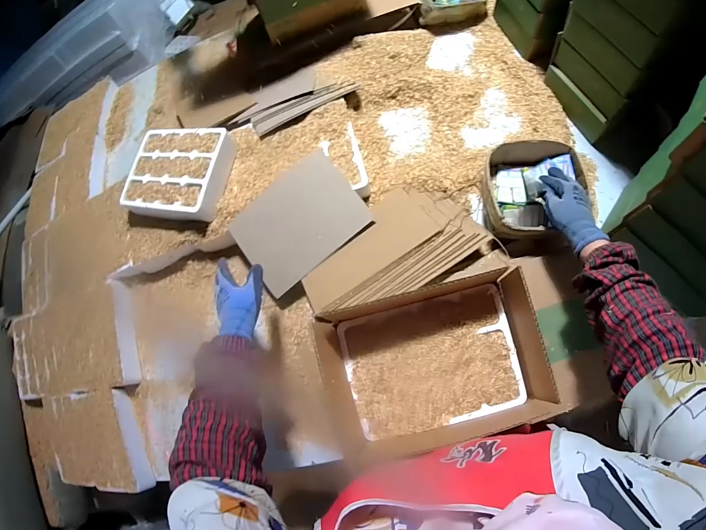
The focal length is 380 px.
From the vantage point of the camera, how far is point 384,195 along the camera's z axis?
28.90 inches

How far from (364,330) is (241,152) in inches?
18.34

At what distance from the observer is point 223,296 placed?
1.869 ft

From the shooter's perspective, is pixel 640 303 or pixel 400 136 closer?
pixel 640 303

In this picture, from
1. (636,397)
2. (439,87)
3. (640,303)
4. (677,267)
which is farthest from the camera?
(439,87)

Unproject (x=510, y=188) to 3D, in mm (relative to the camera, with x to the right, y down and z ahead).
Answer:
(287, -141, 651)

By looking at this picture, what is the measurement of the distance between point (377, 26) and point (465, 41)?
0.23m

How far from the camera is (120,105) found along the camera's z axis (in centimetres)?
99.2

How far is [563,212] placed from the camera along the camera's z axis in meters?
0.49

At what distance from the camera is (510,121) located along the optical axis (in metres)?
0.76

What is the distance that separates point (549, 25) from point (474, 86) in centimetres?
23.4

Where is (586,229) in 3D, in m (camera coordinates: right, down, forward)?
(0.324, -0.048, 0.460)

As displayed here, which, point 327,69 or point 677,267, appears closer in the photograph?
point 677,267

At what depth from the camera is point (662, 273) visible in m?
0.48

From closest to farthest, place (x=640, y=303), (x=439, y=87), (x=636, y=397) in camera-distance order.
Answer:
(x=636, y=397)
(x=640, y=303)
(x=439, y=87)

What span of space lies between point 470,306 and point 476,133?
1.436ft

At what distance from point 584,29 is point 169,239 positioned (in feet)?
3.04

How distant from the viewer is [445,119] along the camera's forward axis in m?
0.77

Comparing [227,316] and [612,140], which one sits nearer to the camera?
[227,316]

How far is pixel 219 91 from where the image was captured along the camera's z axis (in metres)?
0.86

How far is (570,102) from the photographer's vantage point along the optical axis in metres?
0.69

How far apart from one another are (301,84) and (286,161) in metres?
0.21

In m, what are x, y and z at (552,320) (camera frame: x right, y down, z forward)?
(0.336, 0.099, 0.585)
